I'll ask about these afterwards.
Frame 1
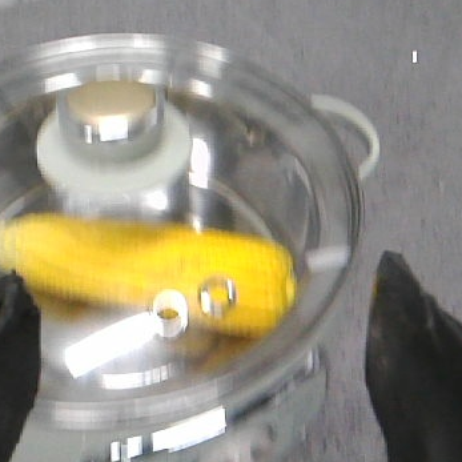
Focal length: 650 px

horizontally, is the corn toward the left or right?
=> left
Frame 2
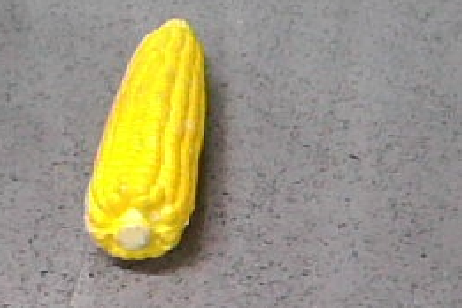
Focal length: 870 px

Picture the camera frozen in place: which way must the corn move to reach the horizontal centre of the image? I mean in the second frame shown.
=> right
